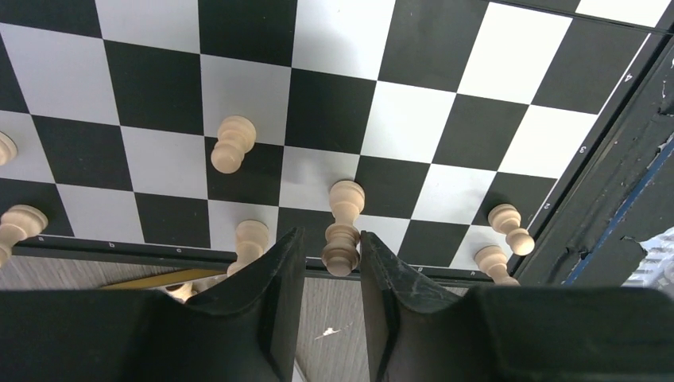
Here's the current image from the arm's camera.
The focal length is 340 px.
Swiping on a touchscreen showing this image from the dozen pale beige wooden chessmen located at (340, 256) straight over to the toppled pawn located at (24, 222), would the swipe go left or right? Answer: left
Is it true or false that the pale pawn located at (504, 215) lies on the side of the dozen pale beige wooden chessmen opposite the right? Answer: false
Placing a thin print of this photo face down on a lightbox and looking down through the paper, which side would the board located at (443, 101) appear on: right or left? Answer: left
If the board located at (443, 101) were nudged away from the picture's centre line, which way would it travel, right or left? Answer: right
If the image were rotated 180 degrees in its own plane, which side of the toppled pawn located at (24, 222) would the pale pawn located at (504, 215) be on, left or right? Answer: left
